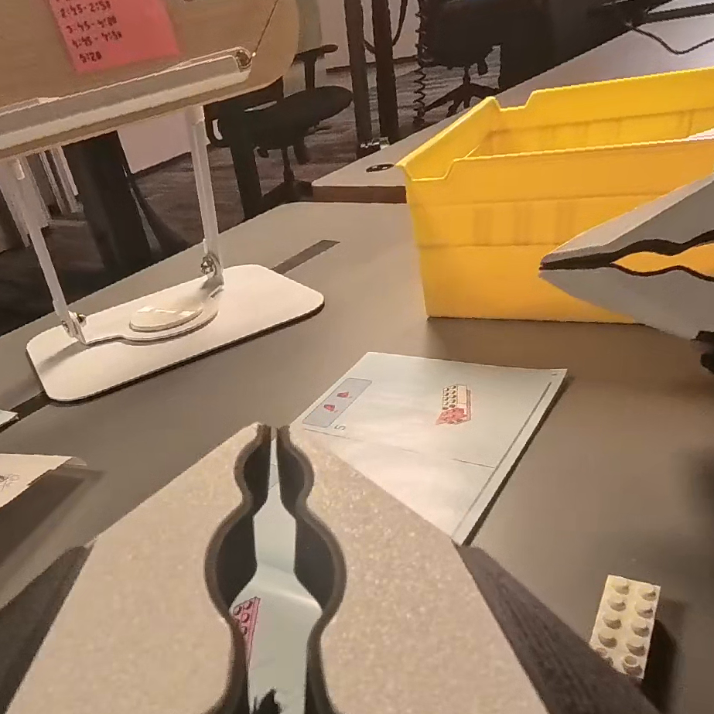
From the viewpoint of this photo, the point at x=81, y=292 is 291.8 centimeters away.
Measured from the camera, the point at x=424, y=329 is 44.9 centimeters away.
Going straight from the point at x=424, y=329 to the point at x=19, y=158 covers 28.0 centimeters.
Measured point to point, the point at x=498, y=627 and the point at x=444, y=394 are 28.9 centimeters apart.
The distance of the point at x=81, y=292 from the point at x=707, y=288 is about 302.6 centimeters.
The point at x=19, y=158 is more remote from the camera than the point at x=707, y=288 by 14.0 centimeters.
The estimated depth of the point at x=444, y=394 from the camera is 36.6 centimeters.
